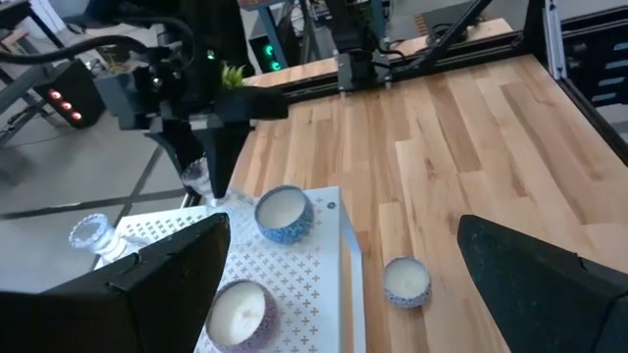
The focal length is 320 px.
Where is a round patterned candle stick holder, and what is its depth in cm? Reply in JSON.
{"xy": [285, 209], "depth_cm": 33.3}
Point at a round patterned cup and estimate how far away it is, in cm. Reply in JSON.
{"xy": [242, 318], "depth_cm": 26.8}
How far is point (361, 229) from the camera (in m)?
0.512
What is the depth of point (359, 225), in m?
0.518
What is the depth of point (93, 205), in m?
2.251
